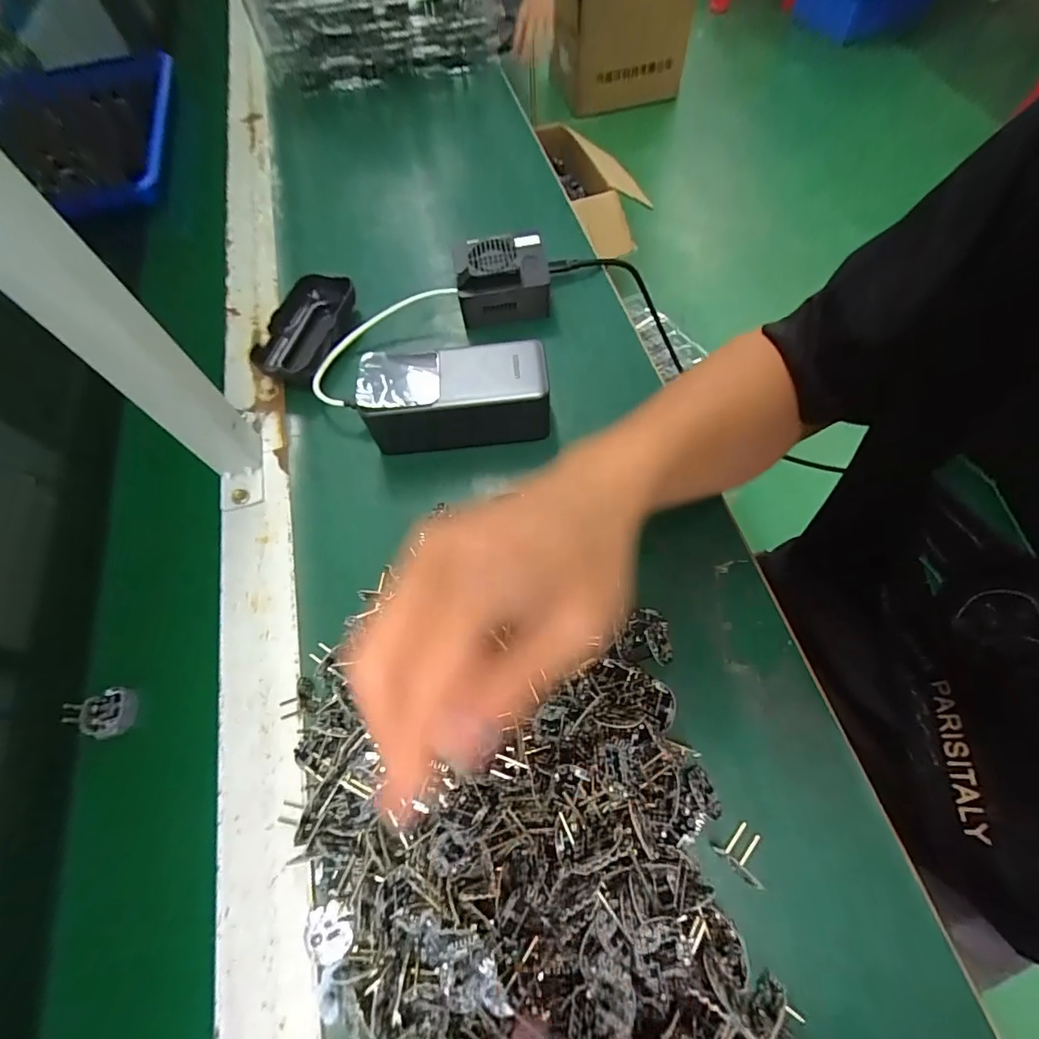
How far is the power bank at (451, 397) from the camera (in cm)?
34.7
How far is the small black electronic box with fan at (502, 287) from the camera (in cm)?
40.9
